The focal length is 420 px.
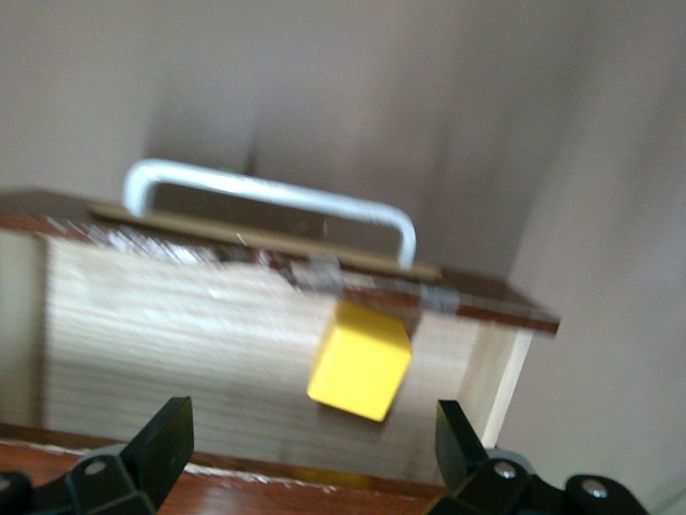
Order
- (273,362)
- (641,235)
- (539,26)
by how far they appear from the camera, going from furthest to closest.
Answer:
(641,235), (539,26), (273,362)

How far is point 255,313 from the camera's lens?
291 millimetres

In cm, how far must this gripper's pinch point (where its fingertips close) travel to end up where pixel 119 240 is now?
13.0

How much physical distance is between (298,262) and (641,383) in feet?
1.44

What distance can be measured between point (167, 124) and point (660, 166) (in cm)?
45.6

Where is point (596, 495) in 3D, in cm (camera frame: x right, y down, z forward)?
(5.7, 5.3, 9.3)

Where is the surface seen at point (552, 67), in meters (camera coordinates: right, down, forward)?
(0.179, -0.166, 0.356)

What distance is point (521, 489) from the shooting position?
0.320 ft

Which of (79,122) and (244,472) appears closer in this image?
(244,472)

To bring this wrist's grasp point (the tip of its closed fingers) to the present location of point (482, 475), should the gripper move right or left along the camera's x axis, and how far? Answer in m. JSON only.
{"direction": "right", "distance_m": 0.045}

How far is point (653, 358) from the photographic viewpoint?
443 millimetres

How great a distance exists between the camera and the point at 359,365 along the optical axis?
0.876ft

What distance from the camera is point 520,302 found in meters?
0.23

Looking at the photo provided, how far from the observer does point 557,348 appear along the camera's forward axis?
0.44 meters

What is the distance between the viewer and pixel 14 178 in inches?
14.95

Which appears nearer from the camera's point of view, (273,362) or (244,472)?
(244,472)

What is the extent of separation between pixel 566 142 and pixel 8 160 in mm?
510

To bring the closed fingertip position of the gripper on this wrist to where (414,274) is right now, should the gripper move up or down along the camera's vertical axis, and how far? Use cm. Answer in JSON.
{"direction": "up", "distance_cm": 5.1}

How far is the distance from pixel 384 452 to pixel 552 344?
0.23 meters

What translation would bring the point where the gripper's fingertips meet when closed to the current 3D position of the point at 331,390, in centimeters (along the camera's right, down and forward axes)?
(0.2, 2.6, 10.8)

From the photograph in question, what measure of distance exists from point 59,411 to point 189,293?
0.464 feet

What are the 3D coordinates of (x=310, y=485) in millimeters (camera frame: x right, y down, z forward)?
(-23, 147, 267)

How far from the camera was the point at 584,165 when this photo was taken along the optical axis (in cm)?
38.3

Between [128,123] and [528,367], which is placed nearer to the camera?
[128,123]

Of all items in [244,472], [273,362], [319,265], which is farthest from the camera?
[273,362]

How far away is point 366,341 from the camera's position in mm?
263

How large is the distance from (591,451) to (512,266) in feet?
0.83
